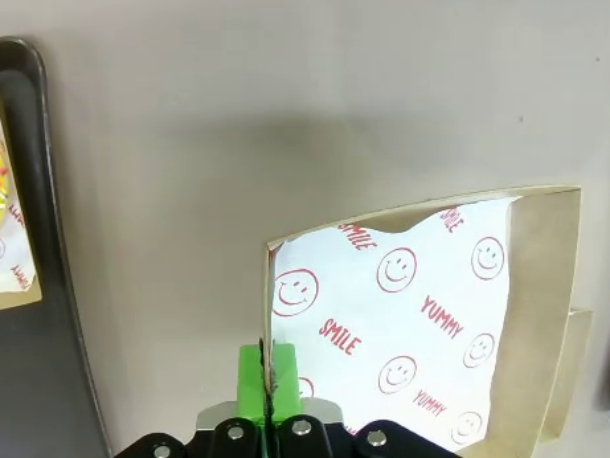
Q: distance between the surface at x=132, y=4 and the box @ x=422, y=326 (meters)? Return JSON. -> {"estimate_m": 0.258}
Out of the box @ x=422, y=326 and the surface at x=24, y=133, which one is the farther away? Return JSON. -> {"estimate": "surface at x=24, y=133"}
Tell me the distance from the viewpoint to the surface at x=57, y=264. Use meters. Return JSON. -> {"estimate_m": 0.304}
